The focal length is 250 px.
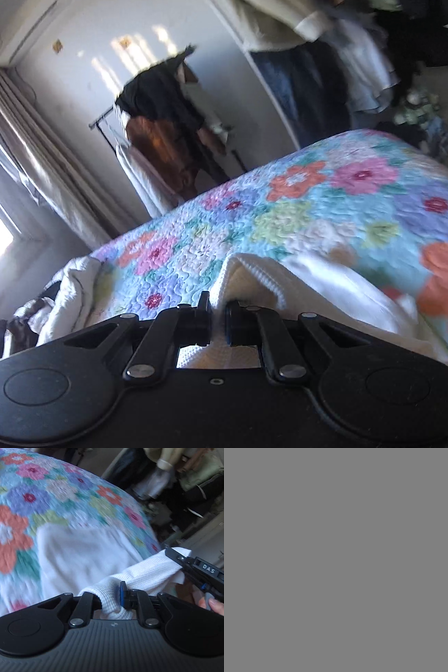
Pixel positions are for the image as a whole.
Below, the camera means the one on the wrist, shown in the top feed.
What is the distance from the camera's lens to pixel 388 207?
0.37m

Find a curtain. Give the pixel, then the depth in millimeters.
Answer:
(12,137), 1105 millimeters

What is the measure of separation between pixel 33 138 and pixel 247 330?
1.72 meters

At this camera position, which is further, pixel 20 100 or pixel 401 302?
pixel 20 100

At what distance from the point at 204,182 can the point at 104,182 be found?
30.78 inches

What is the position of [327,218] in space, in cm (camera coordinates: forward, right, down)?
(44.3, 18.9, -1.2)

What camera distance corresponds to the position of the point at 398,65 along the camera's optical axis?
780 millimetres

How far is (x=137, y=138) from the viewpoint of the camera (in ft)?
3.63

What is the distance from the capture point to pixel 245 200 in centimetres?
70.3

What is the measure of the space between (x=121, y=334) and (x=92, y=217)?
1.51m

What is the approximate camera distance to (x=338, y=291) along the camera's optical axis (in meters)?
0.28

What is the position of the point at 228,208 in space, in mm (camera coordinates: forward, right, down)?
(706, 14, -43)

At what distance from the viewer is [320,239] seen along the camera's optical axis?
0.41m

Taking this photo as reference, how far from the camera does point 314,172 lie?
61.2 centimetres

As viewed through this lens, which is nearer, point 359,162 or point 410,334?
point 410,334

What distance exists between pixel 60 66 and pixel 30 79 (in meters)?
0.31

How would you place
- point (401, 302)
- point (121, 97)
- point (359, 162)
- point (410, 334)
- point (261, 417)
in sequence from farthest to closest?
point (121, 97) → point (359, 162) → point (401, 302) → point (410, 334) → point (261, 417)

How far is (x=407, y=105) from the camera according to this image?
3.045 ft
